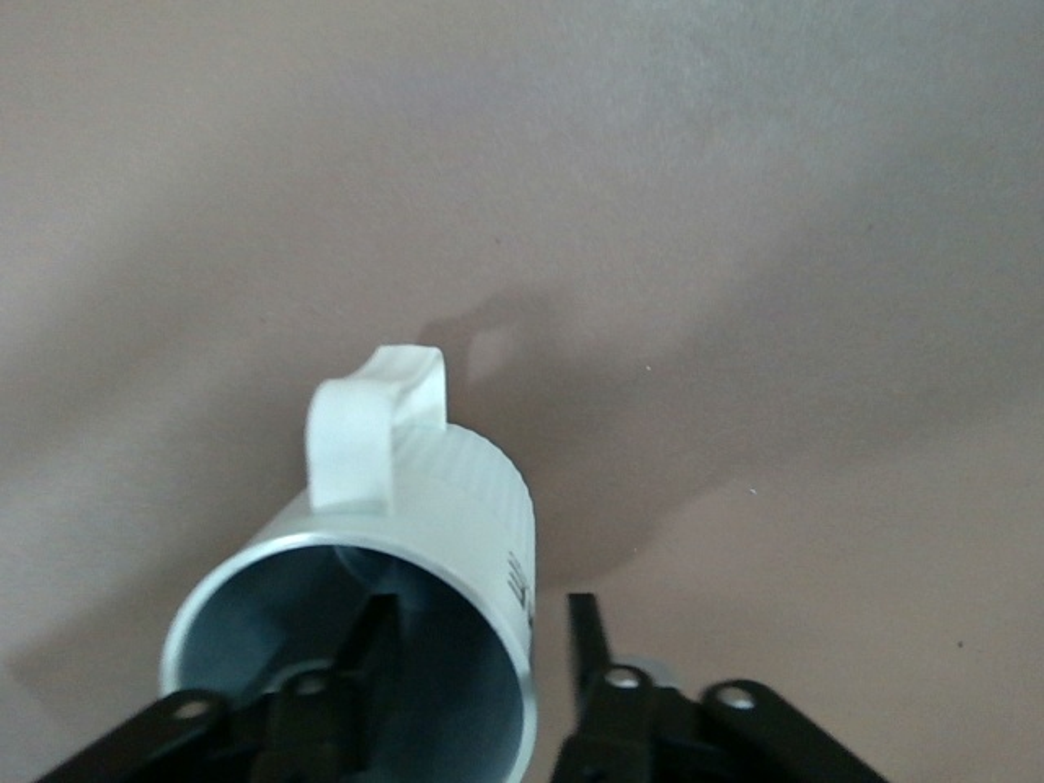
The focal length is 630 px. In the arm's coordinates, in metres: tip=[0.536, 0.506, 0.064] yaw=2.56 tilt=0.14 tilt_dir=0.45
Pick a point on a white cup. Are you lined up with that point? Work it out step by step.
White cup: at (415, 509)
Going straight down, the gripper lands at: (508, 511)
Offset right in the picture ≈ -0.013 m
Offset up in the picture ≈ 0.037 m
Picture right, in the arm's axes = (cos(yaw), sin(yaw)) = (cos(2.56), sin(2.56)) = (-0.836, 0.549)
Picture up, in the arm's axes = (-sin(yaw), cos(yaw)) = (-0.549, -0.836)
Move = offset right × picture right + offset up × picture up = -0.013 × (-0.836, 0.549) + 0.037 × (-0.549, -0.836) = (-0.009, -0.038) m
Target = tip + move = (0.536, 0.506) + (-0.009, -0.038) = (0.527, 0.468) m
Length of the move = √((-0.009)² + (-0.038)²) = 0.039 m
Lined up (within 0.02 m)? 0.039 ≥ 0.02, so no
